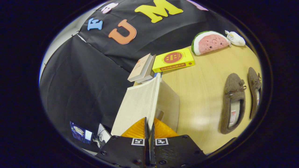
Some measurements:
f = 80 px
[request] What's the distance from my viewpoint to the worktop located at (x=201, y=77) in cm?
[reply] Roughly 30.3 centimeters from the viewpoint.
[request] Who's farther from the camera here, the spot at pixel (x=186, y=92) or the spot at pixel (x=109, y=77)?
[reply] The spot at pixel (x=109, y=77) is further.
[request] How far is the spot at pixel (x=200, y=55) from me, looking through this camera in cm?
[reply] I'd say 37.2 centimeters.
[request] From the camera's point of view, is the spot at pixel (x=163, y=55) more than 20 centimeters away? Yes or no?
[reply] Yes.
